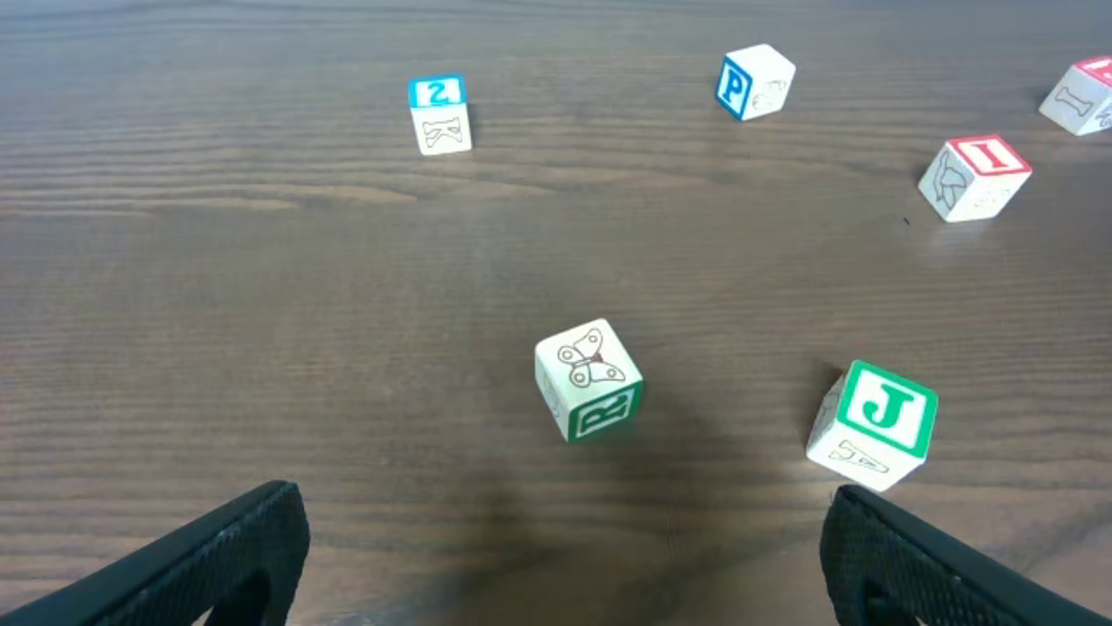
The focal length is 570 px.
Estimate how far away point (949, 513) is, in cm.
20.1
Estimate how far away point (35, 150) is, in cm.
32.3
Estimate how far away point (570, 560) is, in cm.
19.1
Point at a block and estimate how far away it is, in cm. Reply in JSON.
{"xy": [588, 376], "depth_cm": 19.9}
